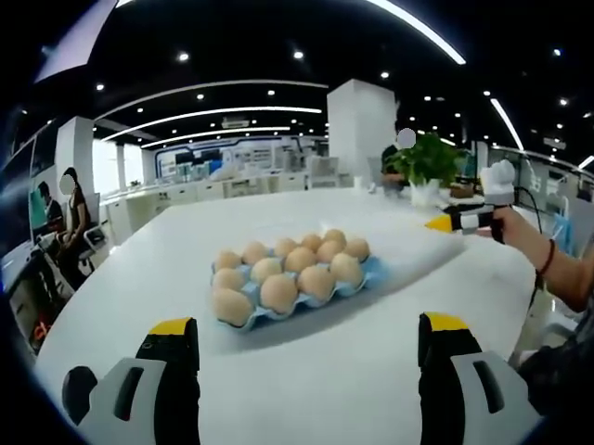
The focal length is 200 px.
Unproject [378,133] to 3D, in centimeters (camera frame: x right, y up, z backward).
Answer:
(143.8, 181.9, -332.8)

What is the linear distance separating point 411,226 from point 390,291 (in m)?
0.346

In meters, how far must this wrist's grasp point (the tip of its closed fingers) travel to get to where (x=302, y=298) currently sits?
0.078

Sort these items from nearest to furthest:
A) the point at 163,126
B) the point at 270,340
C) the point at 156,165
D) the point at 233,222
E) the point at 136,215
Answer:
the point at 270,340 < the point at 233,222 < the point at 136,215 < the point at 163,126 < the point at 156,165

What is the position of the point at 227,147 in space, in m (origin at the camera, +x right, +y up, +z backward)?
(-2.405, 2.489, -5.543)

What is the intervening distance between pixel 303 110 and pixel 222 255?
6089mm

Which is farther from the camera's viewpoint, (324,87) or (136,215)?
(324,87)

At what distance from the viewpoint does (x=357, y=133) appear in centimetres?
322.1

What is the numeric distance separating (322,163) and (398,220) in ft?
9.254

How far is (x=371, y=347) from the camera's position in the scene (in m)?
0.168

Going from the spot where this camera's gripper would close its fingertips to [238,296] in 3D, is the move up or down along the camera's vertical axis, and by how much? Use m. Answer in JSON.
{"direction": "down", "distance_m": 0.022}

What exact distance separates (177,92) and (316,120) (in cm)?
422.3

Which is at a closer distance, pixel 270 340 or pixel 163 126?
pixel 270 340

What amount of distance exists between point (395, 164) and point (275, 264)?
85.0 cm

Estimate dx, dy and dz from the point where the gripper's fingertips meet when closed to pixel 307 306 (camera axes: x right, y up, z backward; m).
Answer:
(0.007, -0.052, -0.115)

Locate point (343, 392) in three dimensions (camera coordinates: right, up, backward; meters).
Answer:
(0.034, -0.141, -0.121)

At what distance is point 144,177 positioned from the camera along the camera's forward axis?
197.19 inches

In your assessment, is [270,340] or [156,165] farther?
[156,165]

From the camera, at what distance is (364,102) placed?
307.7 centimetres

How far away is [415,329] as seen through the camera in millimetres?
179

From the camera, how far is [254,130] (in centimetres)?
562.3

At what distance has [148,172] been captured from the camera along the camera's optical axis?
5032 millimetres

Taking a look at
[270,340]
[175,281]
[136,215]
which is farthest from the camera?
[136,215]

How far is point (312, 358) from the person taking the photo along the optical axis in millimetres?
162

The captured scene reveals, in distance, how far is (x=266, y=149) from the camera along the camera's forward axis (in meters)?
5.866

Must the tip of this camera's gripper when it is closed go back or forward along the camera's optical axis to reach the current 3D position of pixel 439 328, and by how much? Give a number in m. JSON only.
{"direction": "back", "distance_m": 0.050}

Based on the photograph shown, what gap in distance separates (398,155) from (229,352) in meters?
0.978
